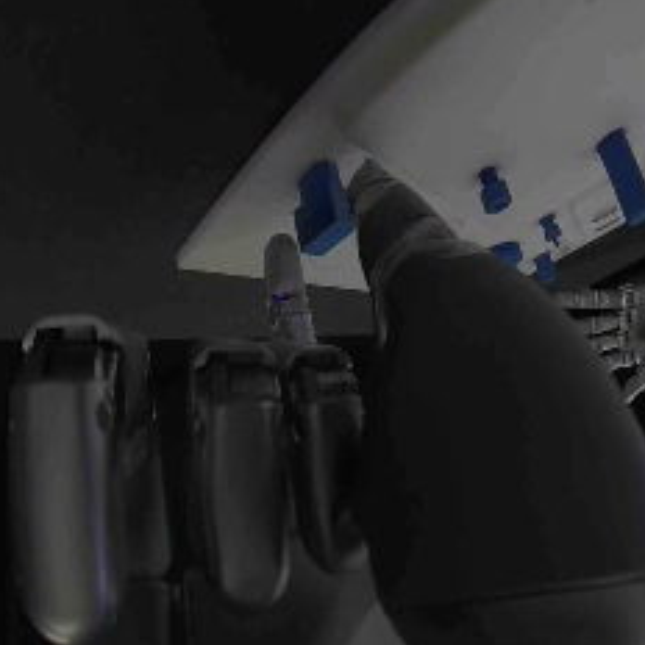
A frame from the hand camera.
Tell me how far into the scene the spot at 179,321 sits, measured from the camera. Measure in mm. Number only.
262
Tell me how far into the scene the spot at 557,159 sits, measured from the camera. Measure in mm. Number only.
149
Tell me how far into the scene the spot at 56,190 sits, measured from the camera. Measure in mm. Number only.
124
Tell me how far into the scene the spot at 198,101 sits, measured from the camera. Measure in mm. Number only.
112
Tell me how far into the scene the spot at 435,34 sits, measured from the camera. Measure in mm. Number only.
85
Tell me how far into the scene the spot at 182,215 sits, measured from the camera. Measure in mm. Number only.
161
